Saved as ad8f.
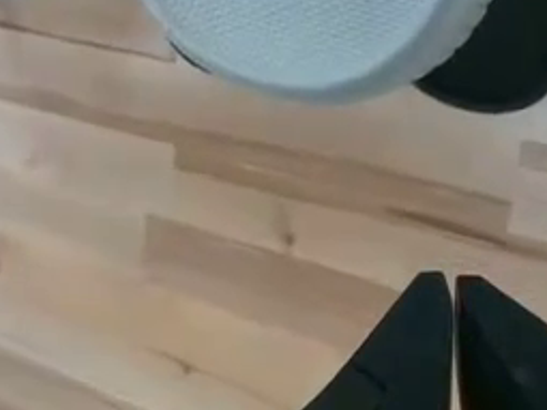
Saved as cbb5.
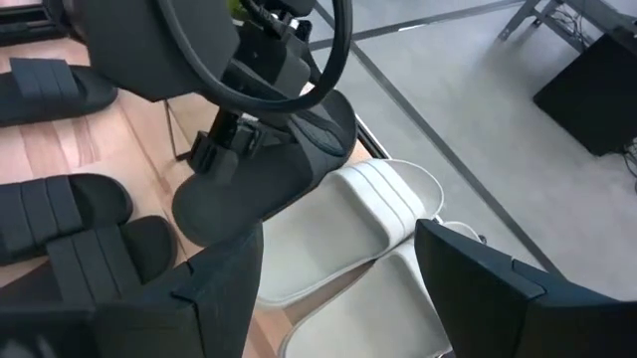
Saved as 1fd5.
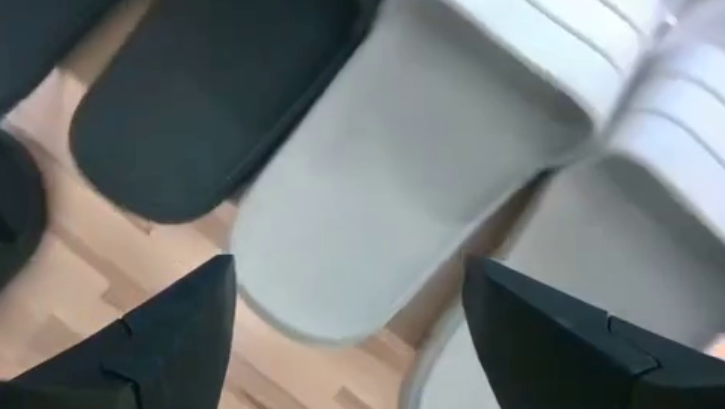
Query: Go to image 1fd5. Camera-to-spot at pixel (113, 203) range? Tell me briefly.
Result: Looks like 19.4cm.
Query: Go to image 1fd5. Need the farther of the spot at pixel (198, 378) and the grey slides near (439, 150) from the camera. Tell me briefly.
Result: The grey slides near (439, 150), by depth.
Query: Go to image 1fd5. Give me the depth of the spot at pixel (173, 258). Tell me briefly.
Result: Its depth is about 35.8cm.
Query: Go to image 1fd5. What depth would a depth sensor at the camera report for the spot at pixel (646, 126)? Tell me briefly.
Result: About 19.8cm.
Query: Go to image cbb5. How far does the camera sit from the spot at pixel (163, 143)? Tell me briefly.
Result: The depth is 53.4cm.
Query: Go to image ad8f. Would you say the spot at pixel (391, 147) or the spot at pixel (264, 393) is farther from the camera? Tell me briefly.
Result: The more distant is the spot at pixel (264, 393).
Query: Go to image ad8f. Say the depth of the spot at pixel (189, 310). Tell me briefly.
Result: About 41.5cm from the camera.
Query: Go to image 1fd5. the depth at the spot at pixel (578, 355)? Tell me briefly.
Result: The spot at pixel (578, 355) sits about 7.3cm away.
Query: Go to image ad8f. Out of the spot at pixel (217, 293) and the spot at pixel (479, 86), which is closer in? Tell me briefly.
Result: The spot at pixel (479, 86).
